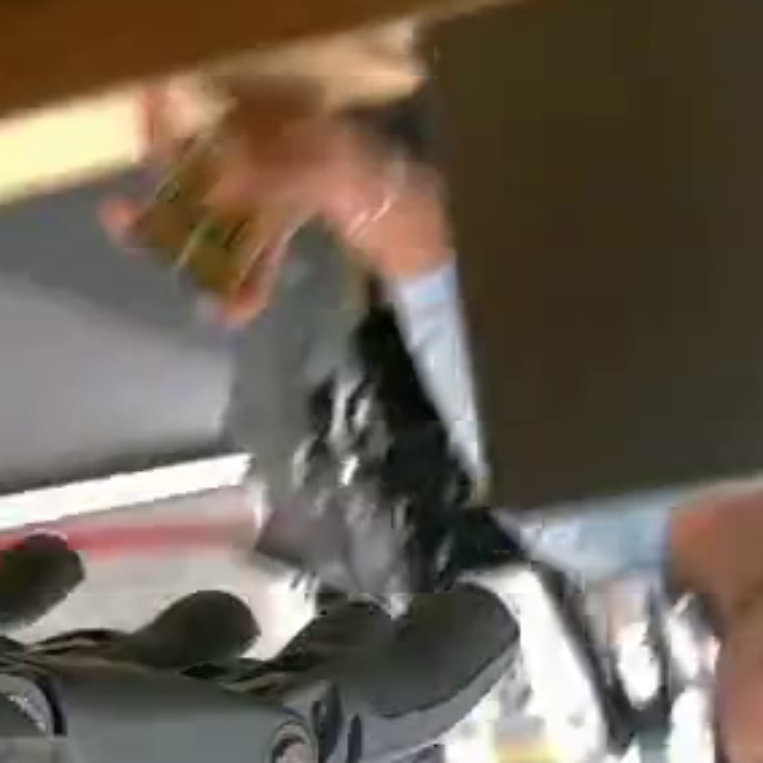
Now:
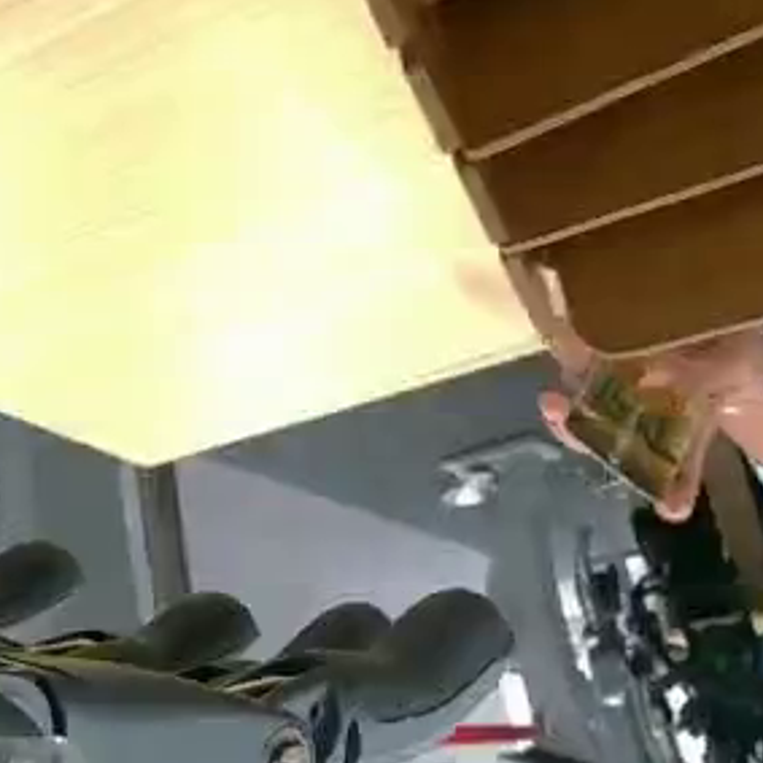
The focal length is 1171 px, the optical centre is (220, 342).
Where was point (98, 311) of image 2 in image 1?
out of view
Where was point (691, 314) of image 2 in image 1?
[19, 88]
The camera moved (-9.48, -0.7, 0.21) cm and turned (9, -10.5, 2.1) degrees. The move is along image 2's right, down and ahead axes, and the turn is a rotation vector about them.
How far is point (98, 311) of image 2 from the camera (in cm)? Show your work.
Match in image 1: out of view, so can't triangulate
Depth by eye ≈ 52.8 cm
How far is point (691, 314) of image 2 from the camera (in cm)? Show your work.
Match in image 1: (19, 88)
Lens distortion: small
Corrected for the turn = (19, 88) rotated by (-9, 10.5, -2.1) degrees = (232, 282)
Shift in x = 232 - 691 = -459 px
Pixels from centre = 232 - 220 = 12 px
Depth = (focal length · move right - pixels from centre · move ahead) / shift = (1171 · (-9.48) - 12 · 0.21) / (-459) = (-11101.08 - 2.52) / (-459) = -11103.6 / (-459) = 24.2 cm
